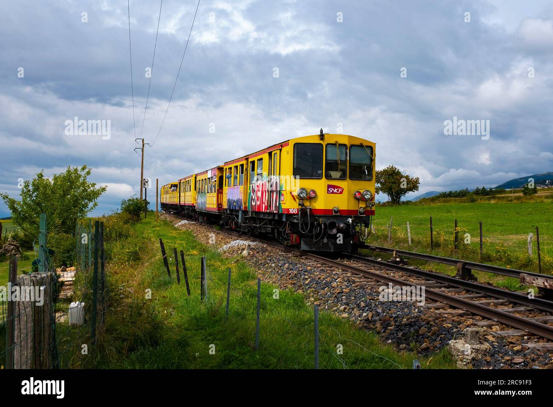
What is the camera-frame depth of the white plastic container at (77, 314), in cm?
671.1
